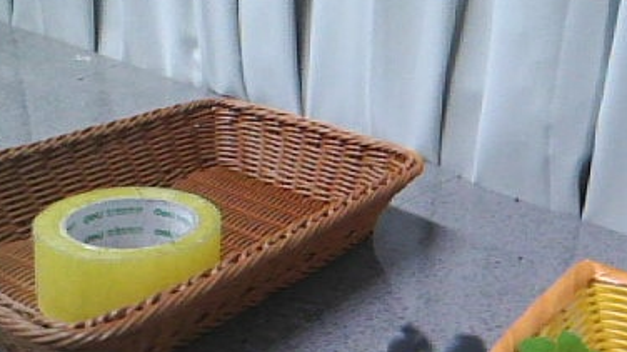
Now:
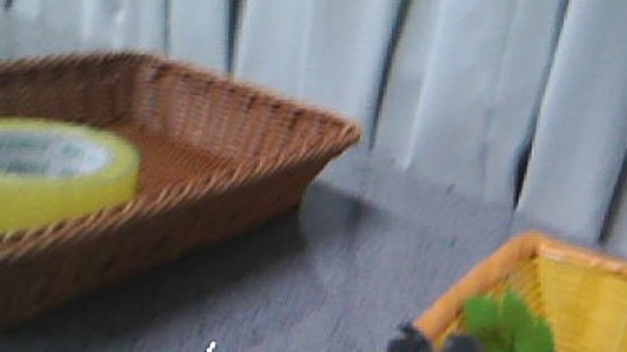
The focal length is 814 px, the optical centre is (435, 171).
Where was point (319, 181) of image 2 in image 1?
[389, 206]
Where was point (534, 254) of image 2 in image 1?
[590, 283]
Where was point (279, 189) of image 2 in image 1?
[351, 225]
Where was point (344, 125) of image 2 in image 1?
[407, 159]
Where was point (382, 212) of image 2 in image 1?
[451, 233]
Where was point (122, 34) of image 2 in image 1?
[200, 70]
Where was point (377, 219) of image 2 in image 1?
[446, 241]
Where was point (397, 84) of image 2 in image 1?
[458, 102]
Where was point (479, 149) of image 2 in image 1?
[540, 163]
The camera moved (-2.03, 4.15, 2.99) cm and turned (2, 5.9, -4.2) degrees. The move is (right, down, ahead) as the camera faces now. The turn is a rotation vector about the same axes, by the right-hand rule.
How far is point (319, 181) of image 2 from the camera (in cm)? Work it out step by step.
Same point in image 1: (389, 206)
Lens distortion: small
Without the rotation = (389, 206) rotated by (-2, -5.9, 4.2) degrees = (300, 228)
Shift in y = 228 - 181 = 47 px
Pixels from centre = 228 - 171 = 57 px
Depth = (focal length · move down - pixels from centre · move ahead) / shift = (814 · 4.15 - 57 · 2.99) / 47 = (3378.1 - 170.43) / 47 = 3207.67 / 47 = 68.2 cm
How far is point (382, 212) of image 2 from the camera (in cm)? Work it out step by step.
Same point in image 1: (451, 233)
Lens distortion: small
Without the rotation = (451, 233) rotated by (-2, -5.9, 4.2) degrees = (361, 260)
Shift in y = 260 - 212 = 48 px
Pixels from centre = 260 - 171 = 89 px
Depth = (focal length · move down - pixels from centre · move ahead) / shift = (814 · 4.15 - 89 · 2.99) / 48 = (3378.1 - 266.11) / 48 = 3111.99 / 48 = 64.8 cm
